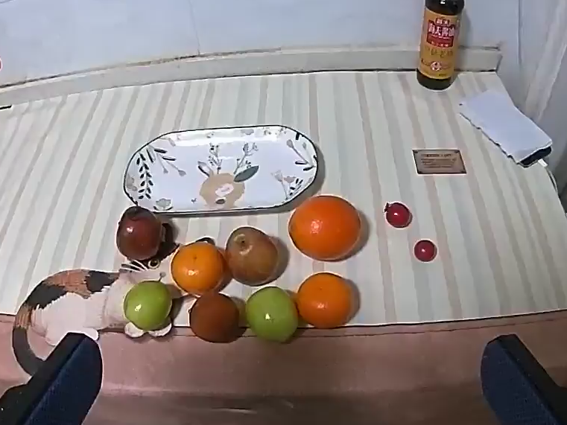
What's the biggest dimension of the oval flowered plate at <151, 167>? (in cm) Somewhere around 28.6 cm.
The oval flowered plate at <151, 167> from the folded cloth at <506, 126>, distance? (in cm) 56.1 cm
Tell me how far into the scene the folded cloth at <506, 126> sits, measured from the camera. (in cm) 67.8 cm or so.
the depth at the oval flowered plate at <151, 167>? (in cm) Approximately 67.4 cm.
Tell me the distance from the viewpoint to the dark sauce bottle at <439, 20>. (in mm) Around 655 mm.
